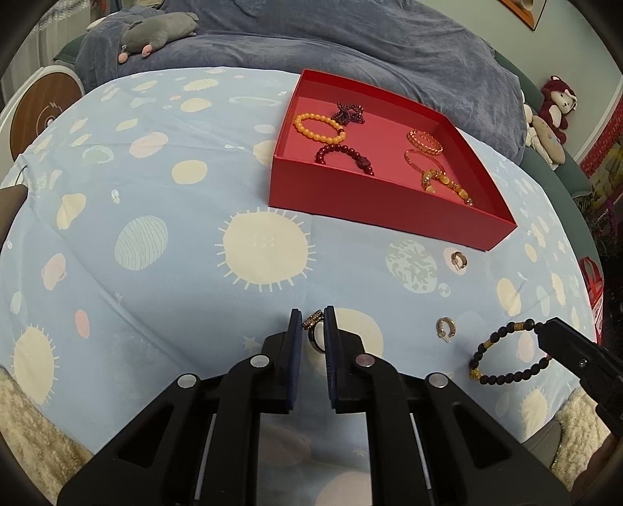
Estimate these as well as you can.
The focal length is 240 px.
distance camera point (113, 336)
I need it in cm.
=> 10.4 cm.
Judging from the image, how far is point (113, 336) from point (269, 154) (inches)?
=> 8.0 in.
